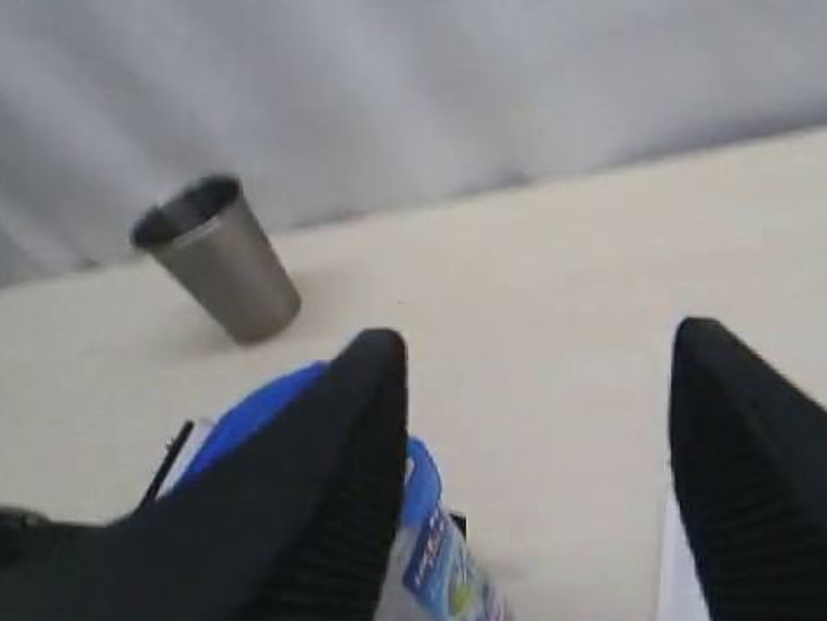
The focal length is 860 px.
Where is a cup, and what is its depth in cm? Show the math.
Position in the image: (204, 235)
Opposite edges: (176, 194), (253, 341)
Size in pixels = √((253 - 176)² + (341 - 194)²) = 166 px
Physical size ≈ 12.6 cm
Depth = focal length × physical size / size in pixels = 860 × 12.6 / 166 = 65.3 cm
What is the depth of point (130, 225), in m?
0.864
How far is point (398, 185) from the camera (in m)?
0.777
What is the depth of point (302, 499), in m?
0.073
